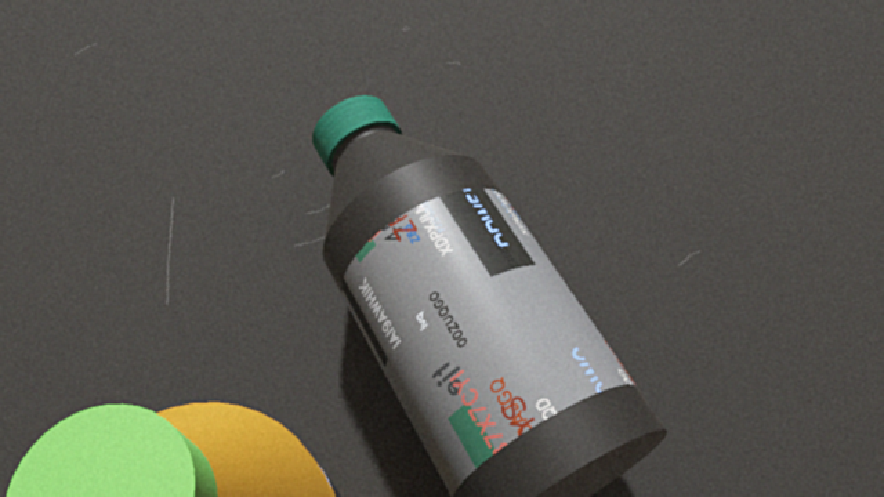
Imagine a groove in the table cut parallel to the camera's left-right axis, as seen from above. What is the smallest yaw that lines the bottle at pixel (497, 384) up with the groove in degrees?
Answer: 61
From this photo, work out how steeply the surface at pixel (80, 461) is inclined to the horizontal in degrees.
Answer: 0
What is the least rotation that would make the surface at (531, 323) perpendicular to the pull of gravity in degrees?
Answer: 16
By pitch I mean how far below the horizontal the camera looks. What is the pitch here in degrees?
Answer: 62
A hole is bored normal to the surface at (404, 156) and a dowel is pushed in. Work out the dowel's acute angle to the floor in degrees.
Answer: 57
